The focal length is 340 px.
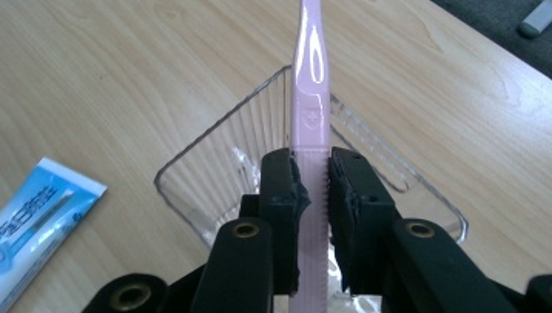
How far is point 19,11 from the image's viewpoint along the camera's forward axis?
337 millimetres

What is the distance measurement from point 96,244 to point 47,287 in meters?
0.041

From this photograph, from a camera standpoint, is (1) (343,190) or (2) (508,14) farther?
(2) (508,14)

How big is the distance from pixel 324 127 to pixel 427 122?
0.726ft

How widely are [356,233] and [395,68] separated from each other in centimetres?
26.6

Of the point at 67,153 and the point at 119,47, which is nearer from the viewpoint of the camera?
the point at 67,153

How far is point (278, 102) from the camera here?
18.2 centimetres

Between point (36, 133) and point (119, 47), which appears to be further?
point (119, 47)

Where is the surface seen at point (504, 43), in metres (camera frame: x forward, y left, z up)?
(1.084, -0.755, 0.371)

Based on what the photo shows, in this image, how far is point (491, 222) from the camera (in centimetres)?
25.0

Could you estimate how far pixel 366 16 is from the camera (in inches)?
12.99

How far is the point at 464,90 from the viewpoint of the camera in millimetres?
296

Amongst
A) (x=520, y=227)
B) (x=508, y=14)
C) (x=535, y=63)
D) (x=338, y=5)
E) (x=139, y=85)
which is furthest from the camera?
(x=508, y=14)

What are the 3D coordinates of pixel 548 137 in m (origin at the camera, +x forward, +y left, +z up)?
(0.277, -0.230, 0.016)

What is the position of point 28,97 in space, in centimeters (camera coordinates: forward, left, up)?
(29.7, 21.8, 5.2)

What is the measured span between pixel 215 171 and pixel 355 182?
121 millimetres

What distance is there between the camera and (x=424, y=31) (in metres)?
0.322

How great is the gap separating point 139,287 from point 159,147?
231 millimetres

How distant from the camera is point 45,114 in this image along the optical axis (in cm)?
29.1

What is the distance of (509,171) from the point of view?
10.46 inches

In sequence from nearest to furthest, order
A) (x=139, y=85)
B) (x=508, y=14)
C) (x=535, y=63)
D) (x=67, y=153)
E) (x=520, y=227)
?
(x=520, y=227) → (x=67, y=153) → (x=139, y=85) → (x=535, y=63) → (x=508, y=14)

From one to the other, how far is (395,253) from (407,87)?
10.26 inches

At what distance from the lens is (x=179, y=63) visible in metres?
0.309
